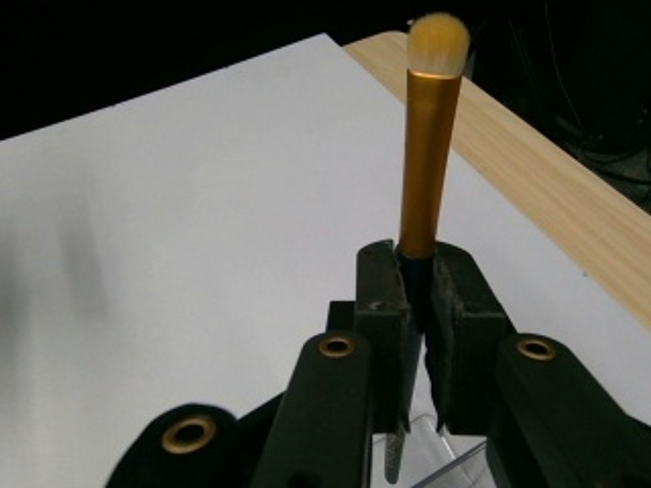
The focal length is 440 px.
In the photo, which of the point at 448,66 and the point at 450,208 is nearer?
the point at 448,66

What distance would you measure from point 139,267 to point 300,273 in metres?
0.124

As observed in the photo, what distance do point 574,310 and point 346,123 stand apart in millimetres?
256

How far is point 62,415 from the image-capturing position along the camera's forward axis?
278mm

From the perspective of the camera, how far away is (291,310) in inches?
11.77

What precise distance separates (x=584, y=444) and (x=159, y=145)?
1.448ft

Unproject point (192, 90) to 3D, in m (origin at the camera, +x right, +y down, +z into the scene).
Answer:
(-0.140, -0.163, 0.483)

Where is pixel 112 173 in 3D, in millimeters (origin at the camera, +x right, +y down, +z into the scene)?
(-190, -63, 416)

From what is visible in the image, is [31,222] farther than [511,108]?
No

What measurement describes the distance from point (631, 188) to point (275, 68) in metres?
1.233

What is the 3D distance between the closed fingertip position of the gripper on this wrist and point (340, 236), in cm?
22.1

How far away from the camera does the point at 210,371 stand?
281mm

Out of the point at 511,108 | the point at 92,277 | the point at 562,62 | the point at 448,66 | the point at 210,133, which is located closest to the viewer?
the point at 448,66

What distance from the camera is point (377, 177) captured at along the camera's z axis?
365mm

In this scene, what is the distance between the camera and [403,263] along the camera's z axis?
0.304 feet

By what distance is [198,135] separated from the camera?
0.435 metres

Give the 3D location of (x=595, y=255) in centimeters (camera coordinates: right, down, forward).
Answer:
(20.3, 0.8, 31.5)

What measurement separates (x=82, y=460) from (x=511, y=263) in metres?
0.288

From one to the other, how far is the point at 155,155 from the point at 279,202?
0.142m

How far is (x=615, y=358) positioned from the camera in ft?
0.806

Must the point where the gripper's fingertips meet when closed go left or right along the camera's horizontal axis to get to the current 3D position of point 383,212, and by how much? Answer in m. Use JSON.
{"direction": "right", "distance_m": 0.026}

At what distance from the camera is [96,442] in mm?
265

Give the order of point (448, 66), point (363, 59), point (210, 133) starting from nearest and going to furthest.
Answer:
point (448, 66) < point (210, 133) < point (363, 59)

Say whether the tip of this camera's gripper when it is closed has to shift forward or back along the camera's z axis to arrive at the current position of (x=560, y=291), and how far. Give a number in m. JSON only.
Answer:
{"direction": "forward", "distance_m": 0.166}

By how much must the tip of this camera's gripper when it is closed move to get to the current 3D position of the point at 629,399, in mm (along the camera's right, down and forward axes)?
(151, 81, 120)

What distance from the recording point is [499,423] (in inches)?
2.75
